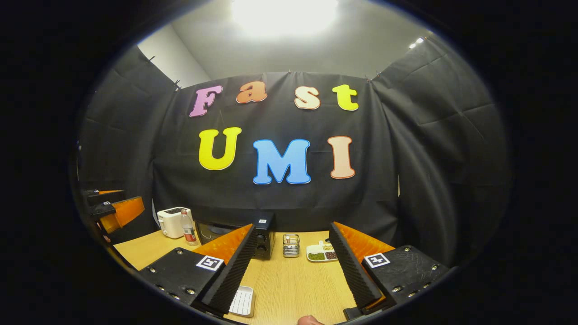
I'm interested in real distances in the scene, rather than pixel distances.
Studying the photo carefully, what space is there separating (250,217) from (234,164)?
406 millimetres

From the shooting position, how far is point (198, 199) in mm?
826

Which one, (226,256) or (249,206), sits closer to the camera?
(226,256)

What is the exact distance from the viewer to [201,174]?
33.16 inches

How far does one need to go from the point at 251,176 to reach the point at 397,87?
4.047 ft

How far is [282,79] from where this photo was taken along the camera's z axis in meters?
0.954

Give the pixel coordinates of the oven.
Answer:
(259, 237)

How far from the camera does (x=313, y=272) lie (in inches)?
15.00

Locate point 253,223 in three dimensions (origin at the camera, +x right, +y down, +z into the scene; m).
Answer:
(-0.147, 0.262, 0.524)

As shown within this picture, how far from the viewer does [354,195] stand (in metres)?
0.807

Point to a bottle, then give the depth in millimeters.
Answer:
(187, 230), 465 millimeters

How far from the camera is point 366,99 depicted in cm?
91.0

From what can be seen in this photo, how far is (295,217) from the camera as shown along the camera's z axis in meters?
0.804

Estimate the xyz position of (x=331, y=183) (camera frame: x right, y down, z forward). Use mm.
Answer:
(241, 119, 826)

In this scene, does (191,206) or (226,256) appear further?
(191,206)

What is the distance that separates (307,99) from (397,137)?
0.677m

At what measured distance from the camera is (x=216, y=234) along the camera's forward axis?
460 millimetres

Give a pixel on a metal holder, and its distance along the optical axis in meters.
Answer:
[291, 245], 0.526 meters

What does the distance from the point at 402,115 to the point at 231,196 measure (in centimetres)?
125.5

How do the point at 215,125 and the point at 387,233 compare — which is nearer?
the point at 387,233

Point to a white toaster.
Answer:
[172,221]
